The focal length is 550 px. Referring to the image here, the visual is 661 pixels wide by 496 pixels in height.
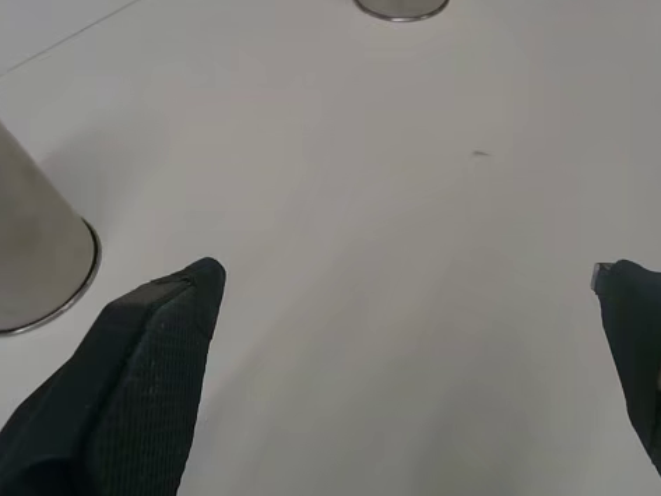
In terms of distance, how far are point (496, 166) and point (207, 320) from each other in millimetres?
187

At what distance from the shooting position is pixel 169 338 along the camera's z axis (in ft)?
0.259

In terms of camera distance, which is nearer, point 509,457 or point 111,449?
point 111,449

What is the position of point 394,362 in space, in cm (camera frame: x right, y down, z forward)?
(2.2, 3.9, 18.9)

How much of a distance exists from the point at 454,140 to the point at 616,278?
17.9 cm

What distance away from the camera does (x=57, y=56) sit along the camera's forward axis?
0.305 meters

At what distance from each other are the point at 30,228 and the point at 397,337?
0.133 m

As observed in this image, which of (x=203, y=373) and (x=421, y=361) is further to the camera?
(x=421, y=361)

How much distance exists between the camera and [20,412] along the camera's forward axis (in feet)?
0.212

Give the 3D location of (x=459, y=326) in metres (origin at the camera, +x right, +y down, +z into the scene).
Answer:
(0.046, 0.028, 0.194)

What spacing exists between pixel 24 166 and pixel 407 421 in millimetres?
151

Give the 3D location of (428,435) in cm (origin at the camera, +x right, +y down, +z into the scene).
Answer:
(3.0, 5.7, 16.9)

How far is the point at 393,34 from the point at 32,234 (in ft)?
0.704

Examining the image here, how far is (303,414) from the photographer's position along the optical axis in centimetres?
17.8

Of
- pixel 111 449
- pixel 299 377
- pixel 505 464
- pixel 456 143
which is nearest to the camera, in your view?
pixel 111 449

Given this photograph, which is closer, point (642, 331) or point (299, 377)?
point (642, 331)

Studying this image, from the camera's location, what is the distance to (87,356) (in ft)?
0.227

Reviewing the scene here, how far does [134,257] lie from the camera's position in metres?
0.230

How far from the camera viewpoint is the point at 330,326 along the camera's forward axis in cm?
20.2

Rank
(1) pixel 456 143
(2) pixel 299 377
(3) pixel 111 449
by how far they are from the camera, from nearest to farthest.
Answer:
1. (3) pixel 111 449
2. (2) pixel 299 377
3. (1) pixel 456 143

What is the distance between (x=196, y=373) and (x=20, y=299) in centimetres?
14.8

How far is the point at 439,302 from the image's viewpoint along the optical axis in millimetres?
203

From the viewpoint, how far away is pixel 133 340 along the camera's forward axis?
0.071m
